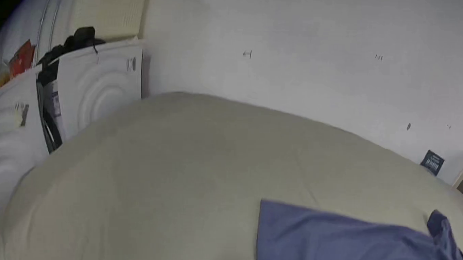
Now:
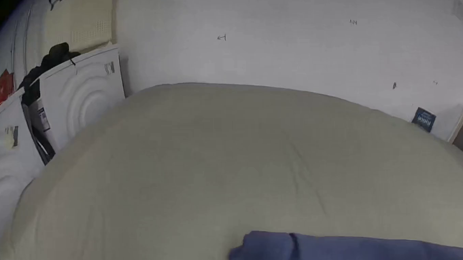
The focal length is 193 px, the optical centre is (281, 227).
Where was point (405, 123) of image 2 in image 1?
[414, 165]
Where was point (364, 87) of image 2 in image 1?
[378, 124]
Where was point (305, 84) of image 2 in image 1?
[321, 114]
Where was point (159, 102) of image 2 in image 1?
[175, 110]
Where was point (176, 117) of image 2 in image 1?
[191, 131]
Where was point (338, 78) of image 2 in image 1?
[355, 113]
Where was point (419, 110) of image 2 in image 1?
[429, 152]
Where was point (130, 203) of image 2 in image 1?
[134, 222]
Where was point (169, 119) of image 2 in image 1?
[183, 132]
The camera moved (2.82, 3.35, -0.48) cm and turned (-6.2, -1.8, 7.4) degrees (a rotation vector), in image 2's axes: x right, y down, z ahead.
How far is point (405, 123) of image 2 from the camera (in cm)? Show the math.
In image 1: (414, 165)
Lens distortion: too large to triangulate
Depth ~ 71.2 cm
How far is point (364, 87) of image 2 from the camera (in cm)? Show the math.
In image 1: (378, 124)
Lens distortion: too large to triangulate
Depth ~ 74.6 cm
